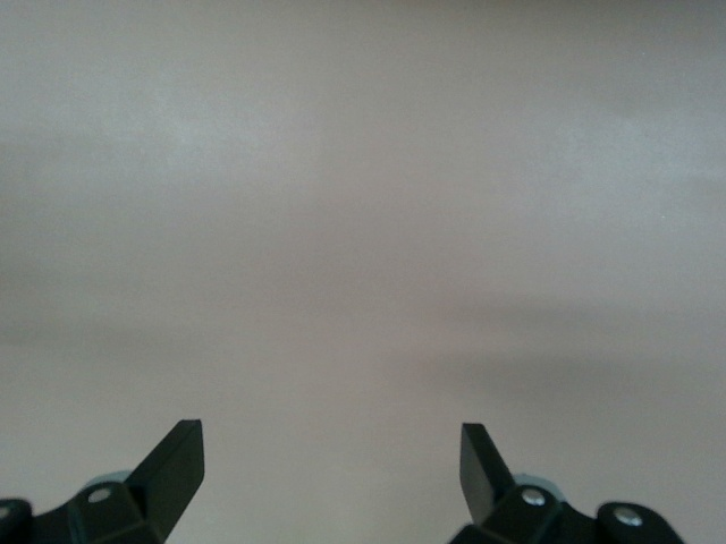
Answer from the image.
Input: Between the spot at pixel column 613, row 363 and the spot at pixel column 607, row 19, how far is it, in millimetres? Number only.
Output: 413
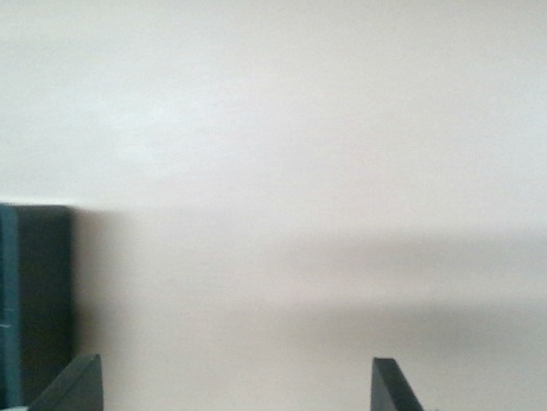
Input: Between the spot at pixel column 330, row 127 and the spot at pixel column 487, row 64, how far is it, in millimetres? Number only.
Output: 134
